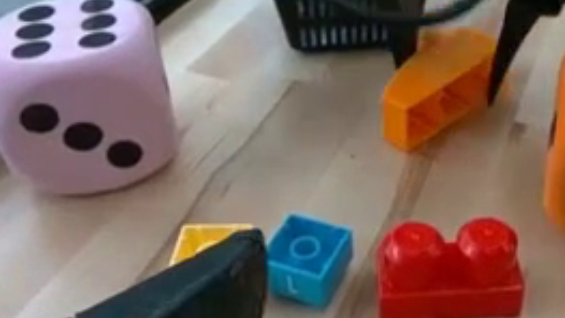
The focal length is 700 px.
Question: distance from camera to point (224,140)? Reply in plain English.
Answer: It's 42.2 centimetres away.

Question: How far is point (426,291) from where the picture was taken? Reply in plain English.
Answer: 29.3 centimetres, roughly.

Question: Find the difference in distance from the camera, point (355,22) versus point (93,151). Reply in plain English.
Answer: 9.0 centimetres behind.

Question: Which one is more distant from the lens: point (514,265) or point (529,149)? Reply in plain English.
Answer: That would be point (529,149).

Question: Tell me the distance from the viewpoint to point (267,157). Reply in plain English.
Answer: Roughly 40.5 centimetres from the viewpoint.

